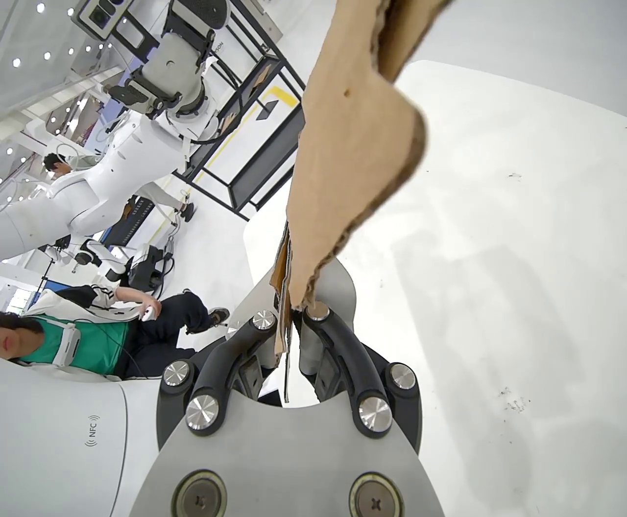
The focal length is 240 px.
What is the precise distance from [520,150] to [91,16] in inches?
20.81

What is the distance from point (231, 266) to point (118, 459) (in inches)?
72.61

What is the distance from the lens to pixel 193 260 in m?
2.70

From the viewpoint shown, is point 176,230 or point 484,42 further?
point 176,230

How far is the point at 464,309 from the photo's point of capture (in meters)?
0.27

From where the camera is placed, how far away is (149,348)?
1.08 m

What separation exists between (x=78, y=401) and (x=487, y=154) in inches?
26.06

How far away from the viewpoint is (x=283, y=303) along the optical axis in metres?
0.10

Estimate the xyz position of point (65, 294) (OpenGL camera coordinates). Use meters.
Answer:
(-1.045, -0.196, -1.012)

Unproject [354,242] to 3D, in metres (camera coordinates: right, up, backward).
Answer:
(0.097, 0.016, -0.424)

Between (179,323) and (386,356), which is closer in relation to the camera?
(386,356)

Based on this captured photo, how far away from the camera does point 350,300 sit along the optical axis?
4.13 inches

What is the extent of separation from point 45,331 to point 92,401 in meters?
0.95

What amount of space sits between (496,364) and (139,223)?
468.6cm

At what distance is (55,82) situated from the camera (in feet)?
13.25

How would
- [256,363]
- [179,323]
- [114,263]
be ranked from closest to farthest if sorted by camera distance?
[256,363] → [179,323] → [114,263]

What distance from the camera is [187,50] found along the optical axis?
0.23 m

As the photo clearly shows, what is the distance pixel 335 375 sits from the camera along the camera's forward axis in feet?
0.25

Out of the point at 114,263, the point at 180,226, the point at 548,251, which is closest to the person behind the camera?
the point at 548,251

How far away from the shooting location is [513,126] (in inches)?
12.03

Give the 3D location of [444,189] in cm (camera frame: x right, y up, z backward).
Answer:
(22.1, 9.3, -34.4)

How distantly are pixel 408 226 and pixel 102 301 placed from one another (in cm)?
135.7

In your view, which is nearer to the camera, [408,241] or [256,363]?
[256,363]
